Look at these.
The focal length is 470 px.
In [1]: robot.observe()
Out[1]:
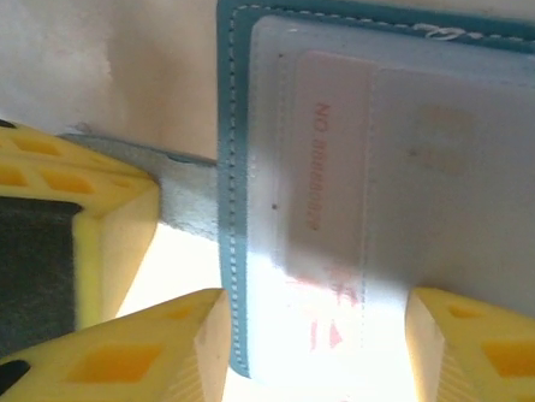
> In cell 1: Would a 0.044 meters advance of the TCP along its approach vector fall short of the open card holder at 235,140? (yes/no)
No.
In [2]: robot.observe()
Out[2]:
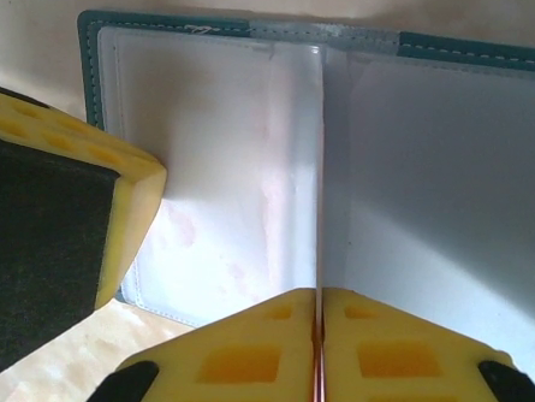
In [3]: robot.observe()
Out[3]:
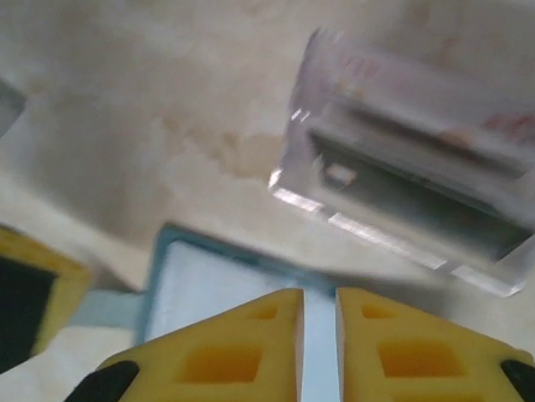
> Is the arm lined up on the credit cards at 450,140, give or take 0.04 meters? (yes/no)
No.
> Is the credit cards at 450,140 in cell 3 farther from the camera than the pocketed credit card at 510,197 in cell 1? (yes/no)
Yes.
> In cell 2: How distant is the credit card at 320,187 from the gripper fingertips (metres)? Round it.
0.04 meters.
